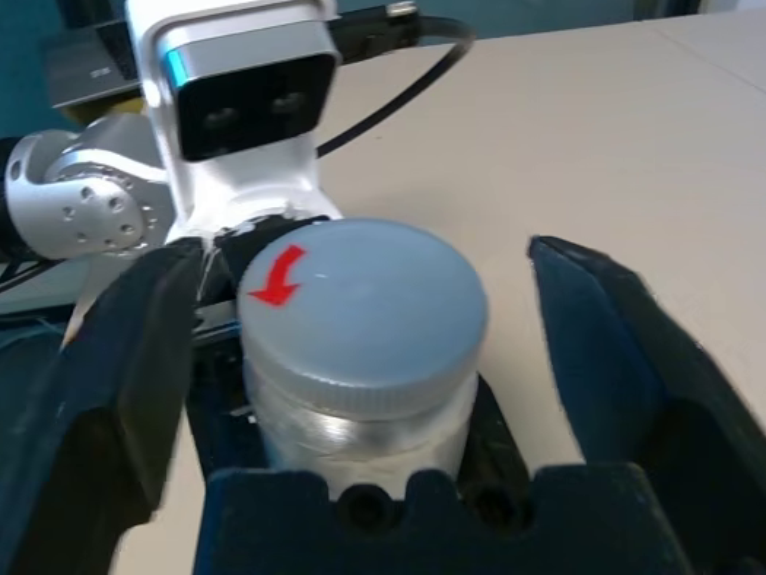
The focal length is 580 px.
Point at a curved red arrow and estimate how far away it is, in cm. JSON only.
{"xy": [276, 294], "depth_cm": 12.8}
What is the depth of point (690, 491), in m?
0.074
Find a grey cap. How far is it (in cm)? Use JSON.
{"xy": [366, 326], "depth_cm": 11.7}
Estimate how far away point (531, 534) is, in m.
0.056
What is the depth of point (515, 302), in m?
0.348
